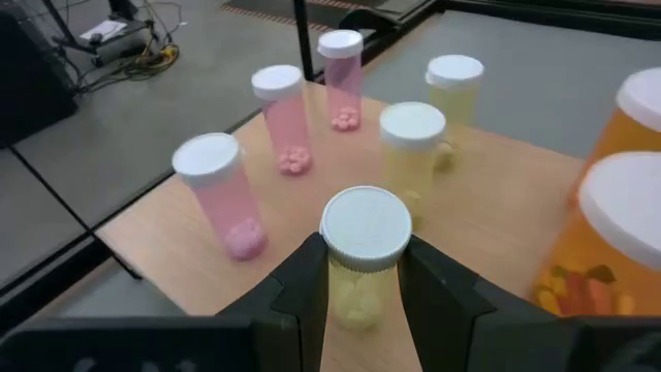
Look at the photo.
Given the white cap at x=364, y=224 and the spot at x=496, y=227, return the one farther from the camera.
The spot at x=496, y=227
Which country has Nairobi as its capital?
Nairobi is the capital of Kenya.
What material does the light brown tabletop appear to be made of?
Wood
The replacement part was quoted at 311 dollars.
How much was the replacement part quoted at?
311 dollars
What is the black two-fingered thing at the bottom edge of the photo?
A robot gripper
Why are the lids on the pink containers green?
They aren't green; they're white.
